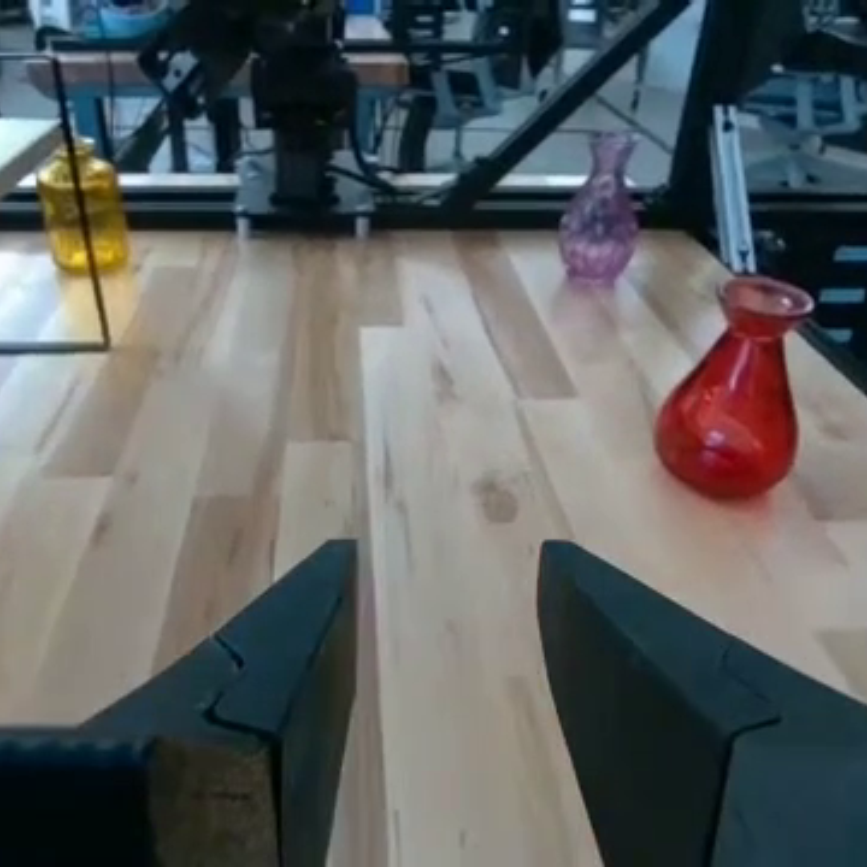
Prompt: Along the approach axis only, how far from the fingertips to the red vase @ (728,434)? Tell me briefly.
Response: Roughly 261 millimeters ahead of the tips.

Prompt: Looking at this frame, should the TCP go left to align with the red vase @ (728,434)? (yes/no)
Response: No.

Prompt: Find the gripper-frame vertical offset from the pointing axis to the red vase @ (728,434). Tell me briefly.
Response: Move the gripper 71 millimeters down.

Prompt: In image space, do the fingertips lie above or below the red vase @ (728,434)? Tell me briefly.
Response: In the photo, the fingertips are below the red vase @ (728,434).

